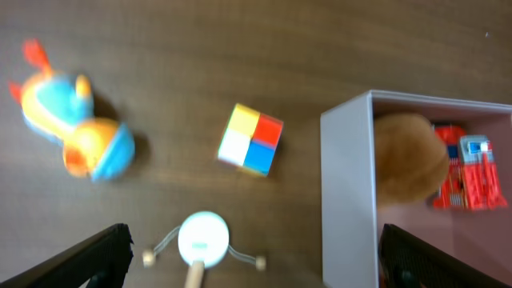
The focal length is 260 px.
From what you can see, is the cube at (x=251, y=137) too wide to fit between fingers opened to 9 centimeters?
a. Yes b. No
Answer:
b.
Please say which way the brown plush toy at (x=411, y=155) must be moved horizontally for it to be centred in this photo.
a. left b. right
Answer:
a.
Versus the brown plush toy at (x=411, y=155), is the yellow-and-blue duck toy at (x=54, y=98) further right or further left in the image?
a. right b. left
Answer:
b.
